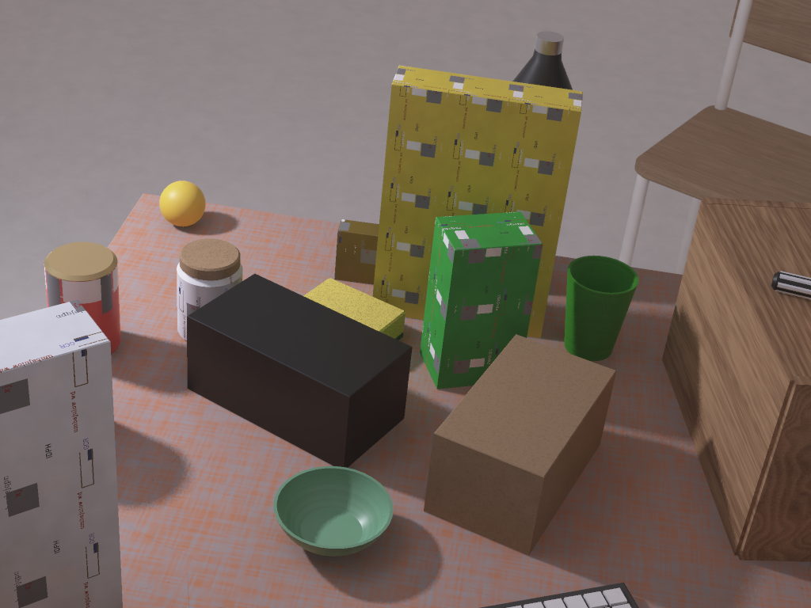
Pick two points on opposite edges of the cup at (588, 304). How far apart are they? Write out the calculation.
Real size ≈ 6.8 cm
Endpoints: (566, 296), (624, 318)
Size in the image = √((624 − 566)² + (318 − 296)²) = 62 px
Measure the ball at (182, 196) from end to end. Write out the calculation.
Real size ≈ 5.5 cm
Endpoints: (182, 180), (182, 226)
Size in the image = 226 − 180 = 46 px
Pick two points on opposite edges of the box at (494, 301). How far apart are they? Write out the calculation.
Real size ≈ 11.2 cm
Endpoints: (427, 294), (532, 306)
Size in the image = √((532 − 427)² + (306 − 294)²) = 106 px
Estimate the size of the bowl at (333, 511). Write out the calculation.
Real size ≈ 10.8 cm
Endpoints: (274, 511), (392, 511)
Size in the image = 392 − 274 = 118 px
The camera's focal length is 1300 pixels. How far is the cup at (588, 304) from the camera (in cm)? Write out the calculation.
Distance = focal length × real size ÷ size in the image = 1300 × 6.8 ÷ 62 = 142.6 cm
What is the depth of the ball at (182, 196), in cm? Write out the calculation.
Distance = focal length × real size ÷ size in the image = 1300 × 5.5 ÷ 46 = 155.4 cm
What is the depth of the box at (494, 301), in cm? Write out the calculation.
Distance = focal length × real size ÷ size in the image = 1300 × 11.2 ÷ 106 = 137.4 cm
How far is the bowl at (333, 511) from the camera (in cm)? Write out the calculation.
Distance = focal length × real size ÷ size in the image = 1300 × 10.8 ÷ 118 = 119.0 cm
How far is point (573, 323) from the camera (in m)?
1.447
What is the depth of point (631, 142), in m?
3.858
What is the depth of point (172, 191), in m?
1.595
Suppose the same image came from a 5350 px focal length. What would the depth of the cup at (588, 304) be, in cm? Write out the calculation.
Distance = focal length × real size ÷ size in the image = 5350 × 6.8 ÷ 62 = 586.8 cm
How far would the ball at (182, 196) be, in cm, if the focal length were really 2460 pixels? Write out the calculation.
Distance = focal length × real size ÷ size in the image = 2460 × 5.5 ÷ 46 = 294.1 cm
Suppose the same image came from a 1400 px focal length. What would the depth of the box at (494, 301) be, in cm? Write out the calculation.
Distance = focal length × real size ÷ size in the image = 1400 × 11.2 ÷ 106 = 147.9 cm
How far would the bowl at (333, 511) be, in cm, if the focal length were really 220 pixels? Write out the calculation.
Distance = focal length × real size ÷ size in the image = 220 × 10.8 ÷ 118 = 20.1 cm
